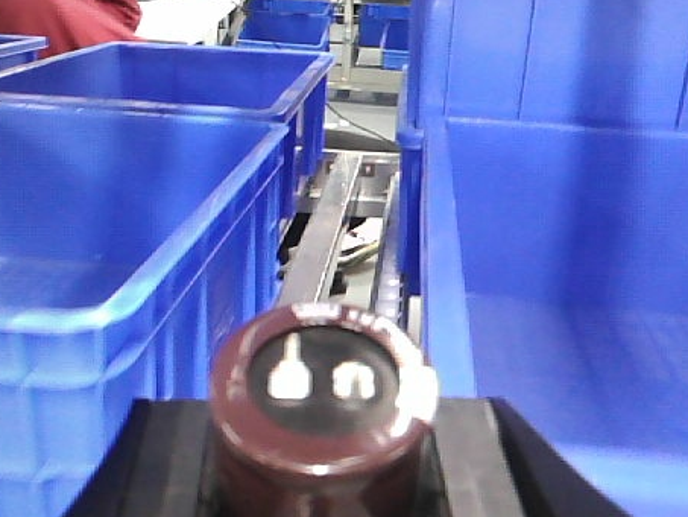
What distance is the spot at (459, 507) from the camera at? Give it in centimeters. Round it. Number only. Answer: 9
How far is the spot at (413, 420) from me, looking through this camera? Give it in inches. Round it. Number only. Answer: 4
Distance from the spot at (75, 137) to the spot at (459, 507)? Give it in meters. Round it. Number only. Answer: 0.67
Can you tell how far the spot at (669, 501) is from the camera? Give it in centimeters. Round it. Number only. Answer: 23
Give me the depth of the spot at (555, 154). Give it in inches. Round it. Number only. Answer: 26
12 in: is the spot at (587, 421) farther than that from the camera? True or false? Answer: true
